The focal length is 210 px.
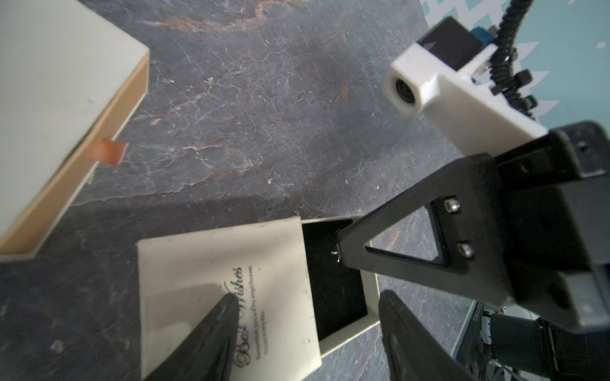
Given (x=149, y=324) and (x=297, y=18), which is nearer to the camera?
(x=149, y=324)

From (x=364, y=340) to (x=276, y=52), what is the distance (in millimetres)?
255

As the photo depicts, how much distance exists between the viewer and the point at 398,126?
0.316 metres

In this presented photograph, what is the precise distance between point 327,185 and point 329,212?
0.023m

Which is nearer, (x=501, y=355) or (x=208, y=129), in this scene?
(x=208, y=129)

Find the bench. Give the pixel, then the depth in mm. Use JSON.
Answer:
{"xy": [264, 115], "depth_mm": 175}

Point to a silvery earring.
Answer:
(334, 253)

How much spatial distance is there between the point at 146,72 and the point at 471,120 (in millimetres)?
182

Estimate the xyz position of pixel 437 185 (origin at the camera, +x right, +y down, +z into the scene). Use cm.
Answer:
(6.9, 0.0, 11.3)

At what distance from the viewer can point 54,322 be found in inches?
3.47

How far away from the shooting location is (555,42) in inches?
16.49

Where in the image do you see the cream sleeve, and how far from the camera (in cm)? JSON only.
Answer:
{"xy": [225, 260], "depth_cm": 10.0}

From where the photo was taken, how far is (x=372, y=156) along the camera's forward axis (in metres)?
0.258

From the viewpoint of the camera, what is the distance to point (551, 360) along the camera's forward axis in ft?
0.839

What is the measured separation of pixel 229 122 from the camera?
0.154m

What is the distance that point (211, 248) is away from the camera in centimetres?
9.7

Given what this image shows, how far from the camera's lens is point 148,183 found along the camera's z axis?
0.117 m

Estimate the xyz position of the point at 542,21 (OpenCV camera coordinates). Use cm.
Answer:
(47.2, -30.7, 42.5)

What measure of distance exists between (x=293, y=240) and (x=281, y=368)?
0.058 metres

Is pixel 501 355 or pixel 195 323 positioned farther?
pixel 501 355
